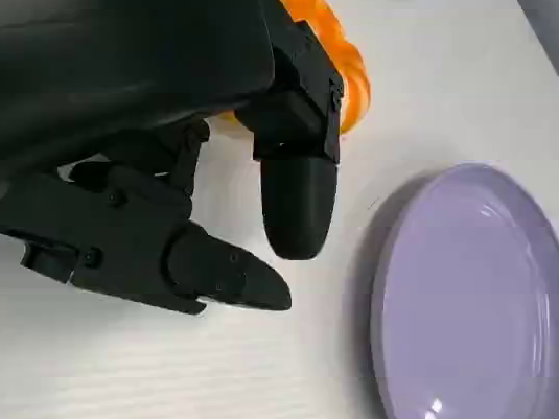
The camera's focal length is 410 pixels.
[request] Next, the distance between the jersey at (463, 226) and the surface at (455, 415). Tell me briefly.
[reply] I don't see any jersey in this image.
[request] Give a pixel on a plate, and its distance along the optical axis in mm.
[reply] (473, 299), 269 millimetres
